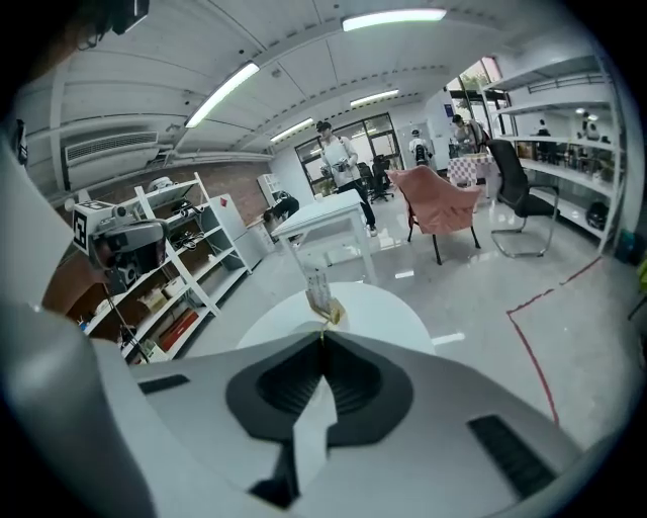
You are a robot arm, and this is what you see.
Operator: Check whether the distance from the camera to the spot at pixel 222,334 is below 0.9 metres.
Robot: No
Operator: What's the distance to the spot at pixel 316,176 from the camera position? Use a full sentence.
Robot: The depth at the spot at pixel 316,176 is 4.65 metres.
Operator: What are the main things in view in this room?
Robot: There are white shelves, a round white table, a taller white table, a pink chair, a black chair, several people and part of a robot.
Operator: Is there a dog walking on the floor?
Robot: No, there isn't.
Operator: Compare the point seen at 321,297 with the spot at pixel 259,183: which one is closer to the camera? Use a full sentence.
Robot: From the camera's viewpoint, the closer of the point seen at 321,297 and the spot at pixel 259,183 is the point seen at 321,297.
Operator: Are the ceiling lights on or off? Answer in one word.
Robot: On
